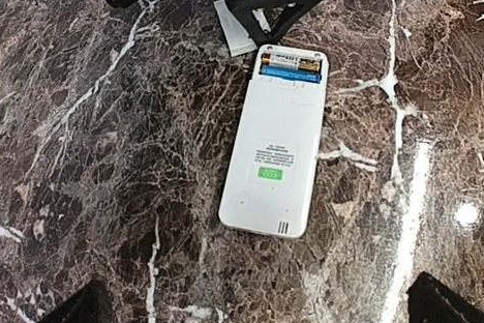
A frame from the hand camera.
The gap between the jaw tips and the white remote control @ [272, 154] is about 133 millimetres.
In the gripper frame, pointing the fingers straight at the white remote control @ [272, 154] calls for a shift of 9 millimetres right and 26 millimetres down.
